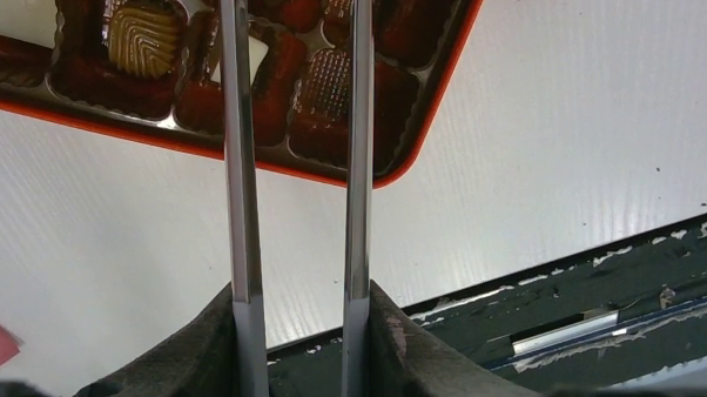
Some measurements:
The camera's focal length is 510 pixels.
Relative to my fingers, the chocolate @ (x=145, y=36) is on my left.
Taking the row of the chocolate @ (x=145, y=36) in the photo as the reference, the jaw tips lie below it.
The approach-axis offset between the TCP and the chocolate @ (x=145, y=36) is 0.092 meters.
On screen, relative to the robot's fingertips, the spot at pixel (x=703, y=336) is lower.
